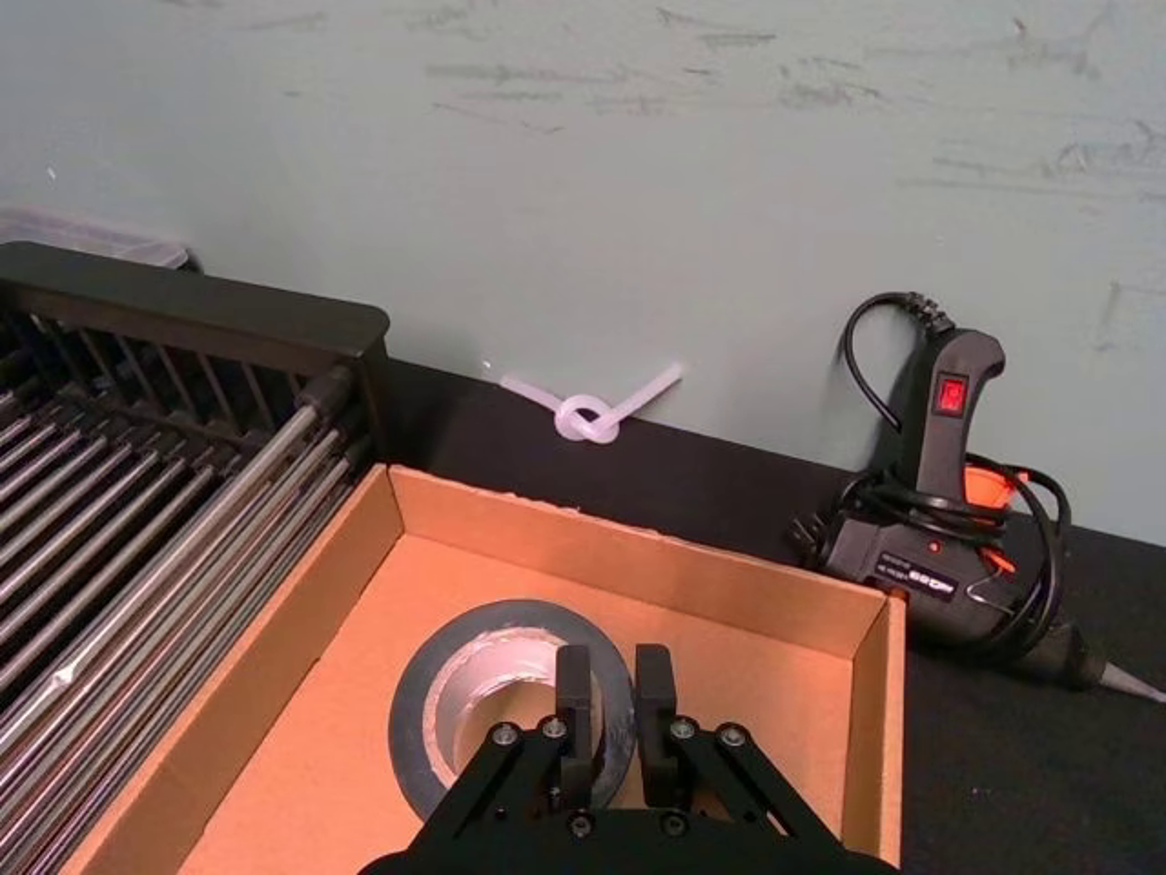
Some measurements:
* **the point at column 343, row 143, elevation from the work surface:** 0.12 m
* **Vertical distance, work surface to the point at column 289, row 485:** 0.06 m
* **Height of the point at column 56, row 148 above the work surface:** 0.10 m
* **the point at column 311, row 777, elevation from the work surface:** 0.00 m
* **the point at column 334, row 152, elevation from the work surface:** 0.12 m
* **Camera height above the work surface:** 0.24 m
